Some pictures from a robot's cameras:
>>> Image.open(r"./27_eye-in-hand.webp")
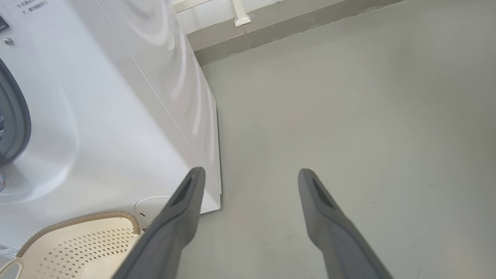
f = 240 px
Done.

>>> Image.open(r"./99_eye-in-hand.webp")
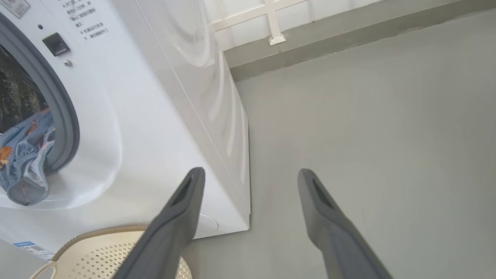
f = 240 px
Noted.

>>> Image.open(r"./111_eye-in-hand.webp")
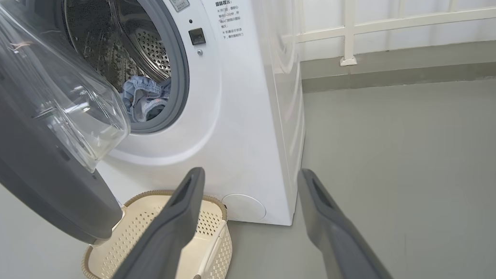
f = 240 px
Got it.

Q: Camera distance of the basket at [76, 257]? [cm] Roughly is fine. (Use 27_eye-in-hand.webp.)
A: 49 cm
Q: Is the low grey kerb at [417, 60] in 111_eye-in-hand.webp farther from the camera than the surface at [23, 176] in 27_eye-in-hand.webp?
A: Yes
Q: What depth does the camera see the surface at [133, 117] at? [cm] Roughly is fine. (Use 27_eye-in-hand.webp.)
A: 31 cm
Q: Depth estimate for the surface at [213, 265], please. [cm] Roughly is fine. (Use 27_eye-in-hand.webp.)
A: 43 cm
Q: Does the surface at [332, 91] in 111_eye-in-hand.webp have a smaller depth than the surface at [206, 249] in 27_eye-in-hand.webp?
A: No
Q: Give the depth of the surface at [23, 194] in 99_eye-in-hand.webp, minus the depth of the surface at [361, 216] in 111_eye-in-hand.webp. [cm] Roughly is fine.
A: -16 cm
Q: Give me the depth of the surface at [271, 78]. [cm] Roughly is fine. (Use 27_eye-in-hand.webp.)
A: 82 cm
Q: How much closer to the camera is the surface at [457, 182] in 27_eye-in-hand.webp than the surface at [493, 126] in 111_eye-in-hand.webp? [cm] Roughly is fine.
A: 27 cm
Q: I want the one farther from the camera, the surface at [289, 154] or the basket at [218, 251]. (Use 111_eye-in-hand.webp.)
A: The surface at [289, 154]
